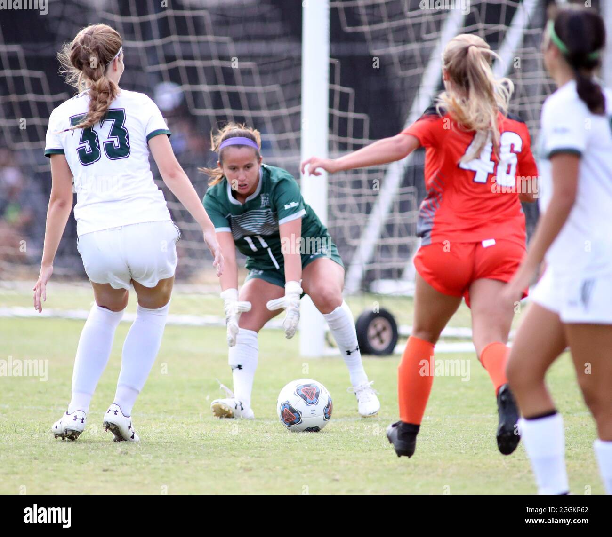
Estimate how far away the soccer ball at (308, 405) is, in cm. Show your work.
Endpoints: (276, 405), (333, 405)
Physical size ≈ 30.3 cm
Size in the image = 333 - 276 = 57 px
Focal length ≈ 1590 px
Depth = focal length · physical size / size in the image = 1590 · 30.3 / 57 = 845.2 cm
